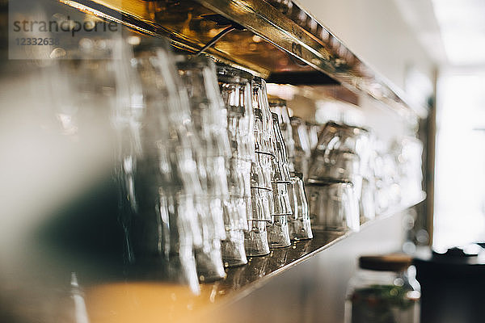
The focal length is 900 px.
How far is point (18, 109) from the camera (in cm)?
55.3
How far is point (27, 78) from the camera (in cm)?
54.4
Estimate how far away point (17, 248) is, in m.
0.57
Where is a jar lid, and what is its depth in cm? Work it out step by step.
Location: (385, 262)
Edge pixels: (359, 263), (411, 262)
Size in pixels = √((411 − 359)² + (263 − 262)²) = 52 px
Physical size ≈ 10.0 cm
Distance from the camera = focal length × physical size ÷ size in pixels = 900 × 10.0 ÷ 52 = 173.1 cm
